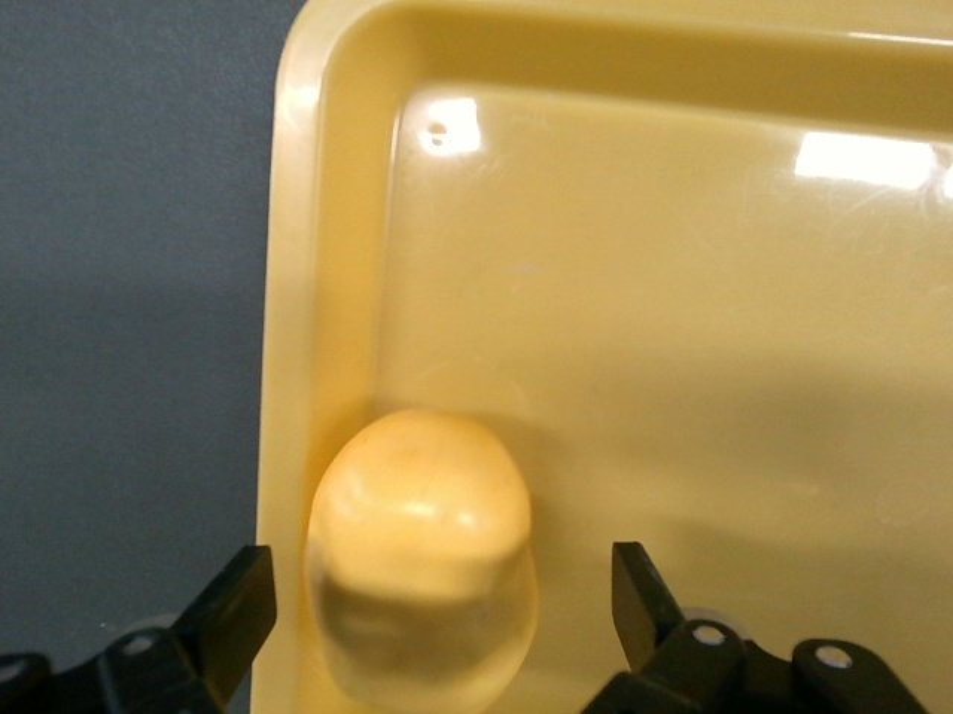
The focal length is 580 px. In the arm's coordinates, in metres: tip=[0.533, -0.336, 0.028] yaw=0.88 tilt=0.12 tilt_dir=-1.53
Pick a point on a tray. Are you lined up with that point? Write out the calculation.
Tray: pixel (641, 237)
Where the gripper would land: (444, 581)
Offset right in the image ≈ 0.057 m
Offset up in the image ≈ 0.096 m
Image right, in the arm's axes = (cos(yaw), sin(yaw)) = (cos(0.88), sin(0.88)) = (0.637, 0.771)
Image up, in the arm's axes = (-sin(yaw), cos(yaw)) = (-0.771, 0.637)
Move = offset right * image right + offset up * image up = 0.057 * (0.637, 0.771) + 0.096 * (-0.771, 0.637) = (-0.038, 0.105) m
Target = tip + move = (0.533, -0.336) + (-0.038, 0.105) = (0.495, -0.231) m
Length of the move = sqrt((-0.038)^2 + 0.105^2) = 0.112 m
Lined up (within 0.02 m)? 0.112 >= 0.02, so no
